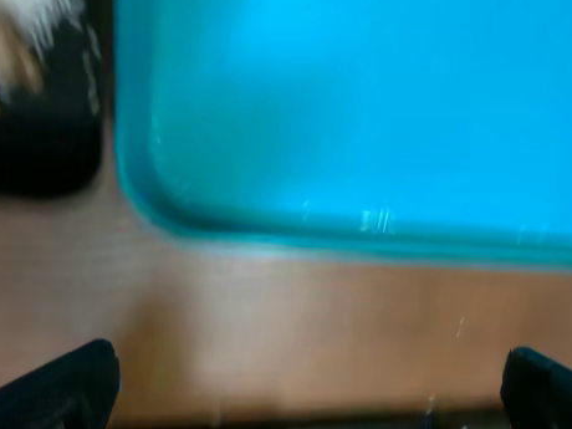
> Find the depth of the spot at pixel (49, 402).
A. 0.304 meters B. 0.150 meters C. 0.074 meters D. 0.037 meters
C. 0.074 meters
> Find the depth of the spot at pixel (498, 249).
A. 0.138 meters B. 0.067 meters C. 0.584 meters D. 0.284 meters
D. 0.284 meters
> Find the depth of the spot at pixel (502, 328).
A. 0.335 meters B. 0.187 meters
A. 0.335 meters
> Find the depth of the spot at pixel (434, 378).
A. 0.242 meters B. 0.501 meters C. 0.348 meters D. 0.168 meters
C. 0.348 meters
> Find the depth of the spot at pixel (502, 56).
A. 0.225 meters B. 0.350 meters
A. 0.225 meters
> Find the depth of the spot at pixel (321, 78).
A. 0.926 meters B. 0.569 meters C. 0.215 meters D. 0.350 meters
C. 0.215 meters
